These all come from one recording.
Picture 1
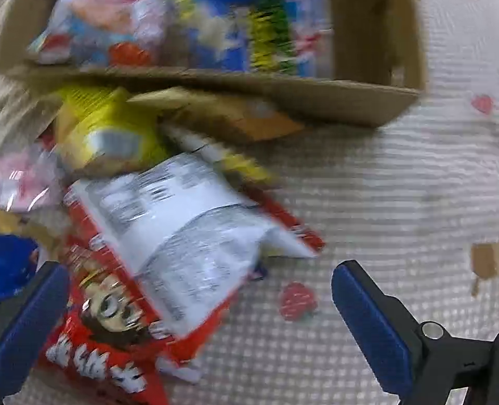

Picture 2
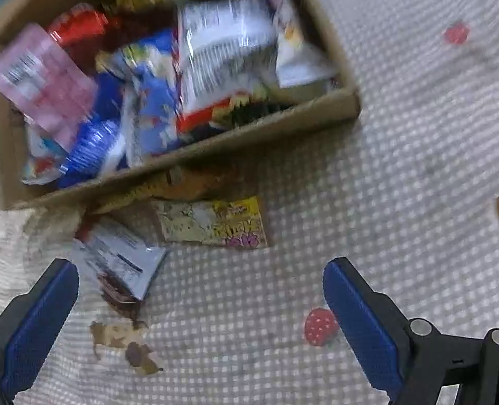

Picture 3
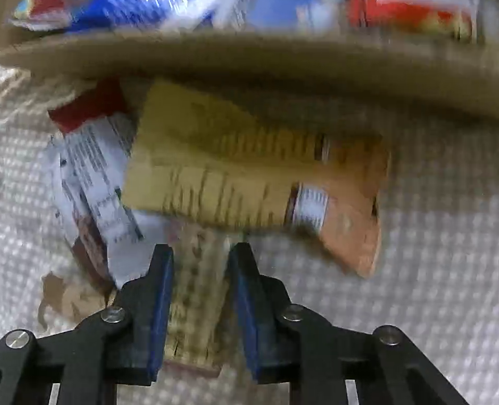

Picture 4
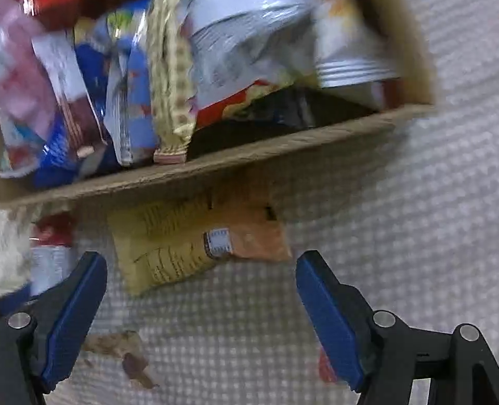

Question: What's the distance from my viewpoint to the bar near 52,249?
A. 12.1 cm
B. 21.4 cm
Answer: B.

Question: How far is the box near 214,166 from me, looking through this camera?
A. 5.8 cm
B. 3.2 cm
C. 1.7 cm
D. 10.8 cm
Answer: D.

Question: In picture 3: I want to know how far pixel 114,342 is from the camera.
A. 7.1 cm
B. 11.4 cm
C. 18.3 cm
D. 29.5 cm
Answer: A.

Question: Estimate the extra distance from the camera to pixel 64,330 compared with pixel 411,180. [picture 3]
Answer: 2.3 cm

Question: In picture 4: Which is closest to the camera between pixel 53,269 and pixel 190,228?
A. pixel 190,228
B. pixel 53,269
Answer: A.

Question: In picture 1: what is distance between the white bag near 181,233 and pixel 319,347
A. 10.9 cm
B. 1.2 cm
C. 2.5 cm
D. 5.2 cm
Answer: A.

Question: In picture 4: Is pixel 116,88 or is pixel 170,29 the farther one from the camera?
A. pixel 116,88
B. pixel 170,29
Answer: A.

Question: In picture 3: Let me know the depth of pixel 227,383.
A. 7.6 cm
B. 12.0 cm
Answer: B.

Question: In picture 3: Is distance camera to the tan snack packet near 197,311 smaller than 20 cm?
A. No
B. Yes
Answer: B.

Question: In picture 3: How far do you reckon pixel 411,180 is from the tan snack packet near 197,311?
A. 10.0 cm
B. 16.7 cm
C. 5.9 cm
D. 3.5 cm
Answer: A.

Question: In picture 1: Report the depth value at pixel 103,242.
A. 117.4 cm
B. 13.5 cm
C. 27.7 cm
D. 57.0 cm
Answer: B.

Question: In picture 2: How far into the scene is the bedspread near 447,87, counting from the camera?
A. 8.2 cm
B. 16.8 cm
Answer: B.

